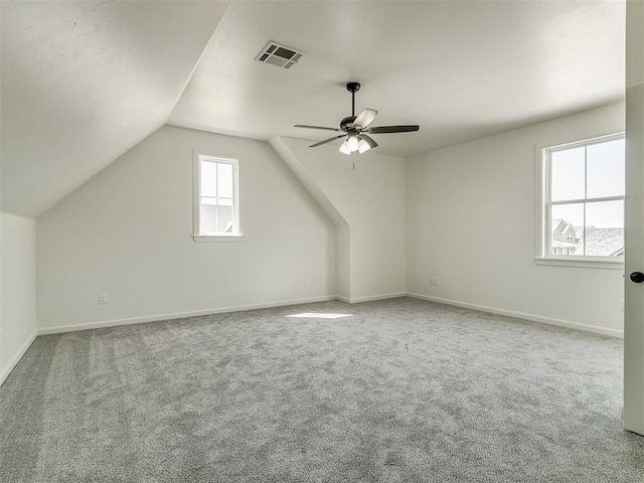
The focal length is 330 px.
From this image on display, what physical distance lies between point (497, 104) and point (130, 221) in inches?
186

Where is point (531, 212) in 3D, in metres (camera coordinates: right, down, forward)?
(2.86, -0.39, 4.46)

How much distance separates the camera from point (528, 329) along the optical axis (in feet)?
13.0

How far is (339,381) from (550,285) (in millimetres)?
3384

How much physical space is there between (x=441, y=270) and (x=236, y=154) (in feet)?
12.8

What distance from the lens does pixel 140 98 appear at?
2.69 metres

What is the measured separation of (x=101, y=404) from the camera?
2203 mm

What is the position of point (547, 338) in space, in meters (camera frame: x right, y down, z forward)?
(2.49, 1.07, 3.61)

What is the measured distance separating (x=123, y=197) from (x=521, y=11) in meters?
4.50

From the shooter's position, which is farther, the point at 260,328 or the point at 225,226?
the point at 225,226

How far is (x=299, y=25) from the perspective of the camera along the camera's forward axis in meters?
2.32

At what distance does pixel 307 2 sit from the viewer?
208cm

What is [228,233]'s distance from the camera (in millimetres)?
4980

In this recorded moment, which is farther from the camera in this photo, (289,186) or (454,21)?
(289,186)

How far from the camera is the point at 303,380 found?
256 cm

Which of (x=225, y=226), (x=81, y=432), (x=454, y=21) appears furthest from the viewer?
(x=225, y=226)

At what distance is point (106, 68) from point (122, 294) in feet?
10.5

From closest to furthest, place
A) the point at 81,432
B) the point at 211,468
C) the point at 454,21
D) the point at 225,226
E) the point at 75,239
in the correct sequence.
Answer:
1. the point at 211,468
2. the point at 81,432
3. the point at 454,21
4. the point at 75,239
5. the point at 225,226

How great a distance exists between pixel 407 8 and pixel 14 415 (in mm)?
3607

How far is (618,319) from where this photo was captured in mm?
3693

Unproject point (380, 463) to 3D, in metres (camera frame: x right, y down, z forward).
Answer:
(0.29, 1.10, 1.62)

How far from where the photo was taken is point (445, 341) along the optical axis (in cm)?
352

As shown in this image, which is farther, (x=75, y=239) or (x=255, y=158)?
(x=255, y=158)
